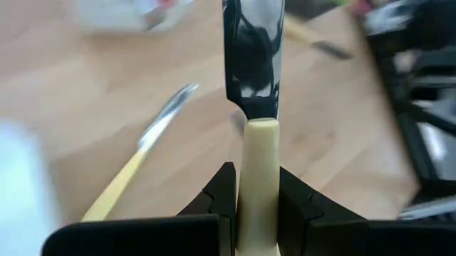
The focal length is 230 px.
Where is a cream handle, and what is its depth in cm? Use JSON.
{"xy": [260, 168], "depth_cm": 7.9}
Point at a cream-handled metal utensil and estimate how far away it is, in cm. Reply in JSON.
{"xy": [102, 206], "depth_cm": 24.9}
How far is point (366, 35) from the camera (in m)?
0.530
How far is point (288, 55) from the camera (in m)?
0.409
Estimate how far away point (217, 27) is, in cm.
34.6
